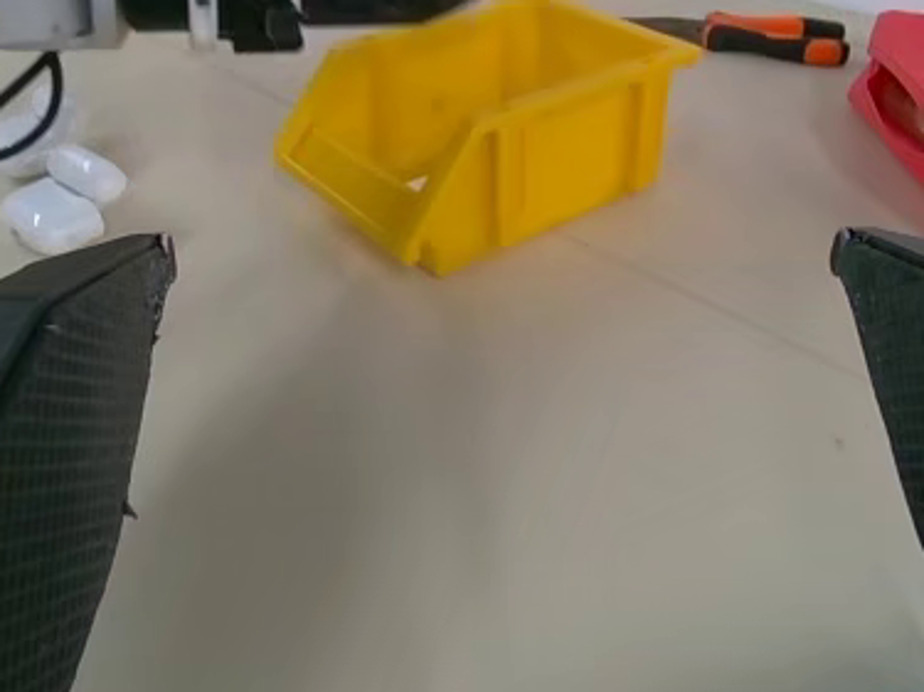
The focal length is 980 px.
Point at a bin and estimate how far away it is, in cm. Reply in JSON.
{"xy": [498, 124], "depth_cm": 41.7}
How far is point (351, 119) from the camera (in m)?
0.505
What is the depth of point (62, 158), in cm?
47.9
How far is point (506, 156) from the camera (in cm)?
43.1
